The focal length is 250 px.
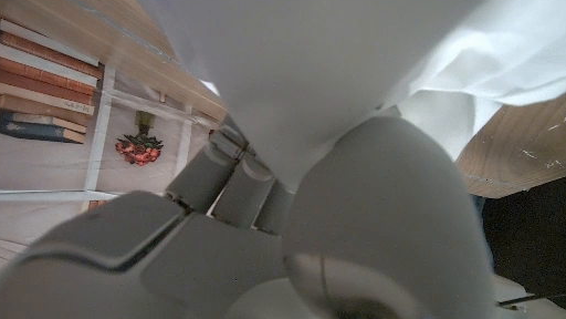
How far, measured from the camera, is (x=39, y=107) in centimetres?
44.1

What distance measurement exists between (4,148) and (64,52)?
174 mm

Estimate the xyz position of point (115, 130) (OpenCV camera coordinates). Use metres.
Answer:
(-0.347, -0.055, 0.534)

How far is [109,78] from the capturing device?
1.694 ft

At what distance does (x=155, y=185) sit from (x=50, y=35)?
1.025ft

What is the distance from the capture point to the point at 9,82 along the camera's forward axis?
41.2 cm

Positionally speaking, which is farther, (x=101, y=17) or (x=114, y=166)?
(x=114, y=166)

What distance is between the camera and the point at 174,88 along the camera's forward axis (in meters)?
0.509

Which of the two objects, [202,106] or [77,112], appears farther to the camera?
[202,106]

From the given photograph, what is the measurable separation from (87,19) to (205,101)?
0.804 ft

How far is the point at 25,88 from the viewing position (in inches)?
16.79

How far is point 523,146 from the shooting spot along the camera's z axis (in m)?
0.236

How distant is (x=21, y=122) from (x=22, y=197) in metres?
0.118

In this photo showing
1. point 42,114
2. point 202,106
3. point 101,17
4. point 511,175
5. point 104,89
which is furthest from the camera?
point 202,106

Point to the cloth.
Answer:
(357, 42)

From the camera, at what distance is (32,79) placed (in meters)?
0.431

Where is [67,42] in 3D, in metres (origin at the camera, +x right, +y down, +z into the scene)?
(-0.351, -0.175, 0.432)

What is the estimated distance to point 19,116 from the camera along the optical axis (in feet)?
1.395
